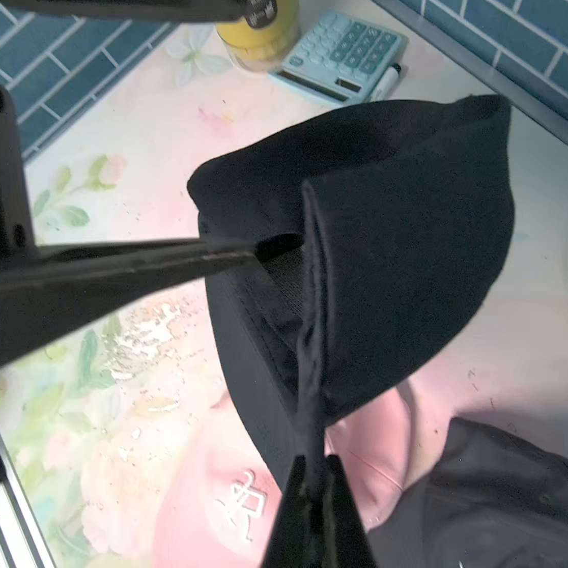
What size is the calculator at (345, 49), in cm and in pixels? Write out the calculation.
True span ≈ 12.2 cm
Edge pixels: (310, 97), (365, 22)
Span in the image = √((365 - 310)² + (97 - 22)²) = 93 px
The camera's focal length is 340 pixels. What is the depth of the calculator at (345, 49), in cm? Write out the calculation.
Distance = focal length × true span / span in the image = 340 × 12.2 / 93 = 44.6 cm
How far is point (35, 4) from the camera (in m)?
0.099
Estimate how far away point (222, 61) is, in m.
0.509
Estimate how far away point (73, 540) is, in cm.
38.2
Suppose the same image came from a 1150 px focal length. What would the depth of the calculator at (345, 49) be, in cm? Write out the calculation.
Distance = focal length × true span / span in the image = 1150 × 12.2 / 93 = 150.9 cm
